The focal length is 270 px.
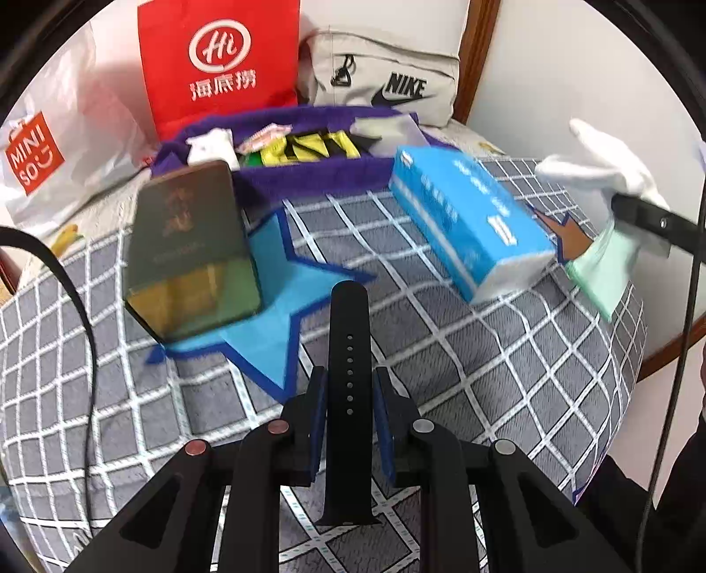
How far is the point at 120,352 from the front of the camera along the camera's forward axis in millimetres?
143

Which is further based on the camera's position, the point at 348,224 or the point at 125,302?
the point at 348,224

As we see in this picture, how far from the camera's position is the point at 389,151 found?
278 millimetres

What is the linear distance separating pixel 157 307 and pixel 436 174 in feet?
0.750

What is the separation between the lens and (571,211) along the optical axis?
1.138 ft

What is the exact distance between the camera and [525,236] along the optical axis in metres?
0.172

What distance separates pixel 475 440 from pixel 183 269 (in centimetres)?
19.7

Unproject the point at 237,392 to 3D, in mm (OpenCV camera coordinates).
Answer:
(-66, 51, 146)

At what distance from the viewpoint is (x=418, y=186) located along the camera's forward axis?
22.0 centimetres

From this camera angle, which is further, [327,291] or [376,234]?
[376,234]

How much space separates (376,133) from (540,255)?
248mm

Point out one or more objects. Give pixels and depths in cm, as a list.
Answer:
- black watch strap (347, 353): 13.0 cm
- checked blanket (463, 375): 16.7 cm
- blue star (294, 287): 19.3 cm

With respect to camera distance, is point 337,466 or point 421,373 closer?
point 337,466

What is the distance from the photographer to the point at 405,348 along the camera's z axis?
17.3cm

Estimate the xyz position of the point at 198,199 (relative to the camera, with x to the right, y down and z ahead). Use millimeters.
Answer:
(-97, -70, 146)

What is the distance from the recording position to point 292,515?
111 millimetres

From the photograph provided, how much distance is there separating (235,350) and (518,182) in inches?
17.70

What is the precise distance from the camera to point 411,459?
69 millimetres
